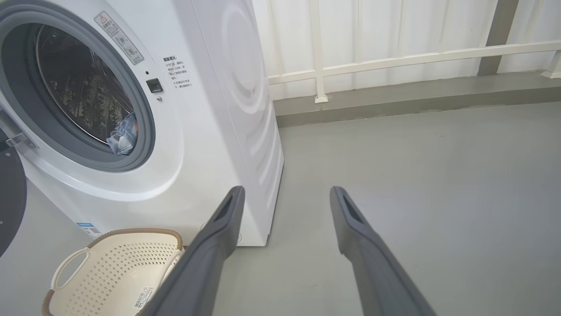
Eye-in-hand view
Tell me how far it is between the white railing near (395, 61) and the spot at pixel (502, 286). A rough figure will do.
~91 cm
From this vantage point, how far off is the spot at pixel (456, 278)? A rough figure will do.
It's 41 cm away.
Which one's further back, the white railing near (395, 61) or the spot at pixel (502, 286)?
The farther one is the white railing near (395, 61).
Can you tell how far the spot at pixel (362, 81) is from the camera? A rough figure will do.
Maybe 111 cm.
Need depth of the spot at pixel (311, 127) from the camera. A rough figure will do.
Estimated at 110 cm.
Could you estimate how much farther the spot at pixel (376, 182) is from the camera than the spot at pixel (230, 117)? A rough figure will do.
It's 28 cm deeper.
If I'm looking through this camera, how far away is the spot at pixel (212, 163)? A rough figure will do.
That's 41 cm.
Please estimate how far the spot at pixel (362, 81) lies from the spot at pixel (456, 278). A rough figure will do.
About 95 cm apart.
